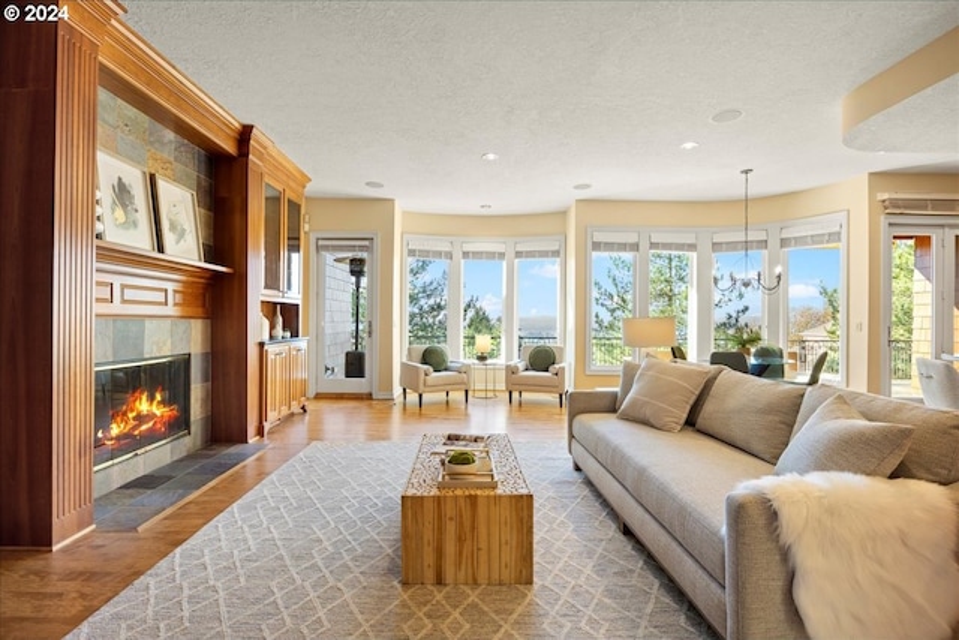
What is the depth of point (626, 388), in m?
3.566
